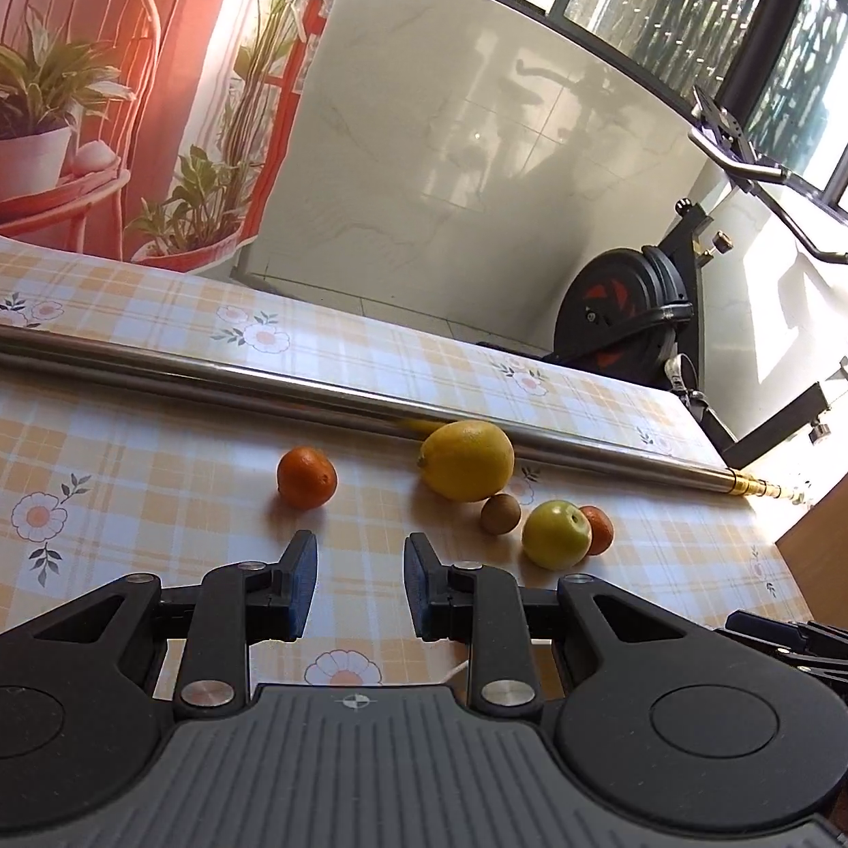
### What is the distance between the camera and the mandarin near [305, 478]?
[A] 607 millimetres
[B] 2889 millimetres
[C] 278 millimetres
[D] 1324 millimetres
C

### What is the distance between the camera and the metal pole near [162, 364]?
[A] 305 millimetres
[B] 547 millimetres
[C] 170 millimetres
A

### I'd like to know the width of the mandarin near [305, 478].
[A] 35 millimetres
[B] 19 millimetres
A

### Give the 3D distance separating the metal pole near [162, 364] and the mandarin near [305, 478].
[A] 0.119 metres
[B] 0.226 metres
A

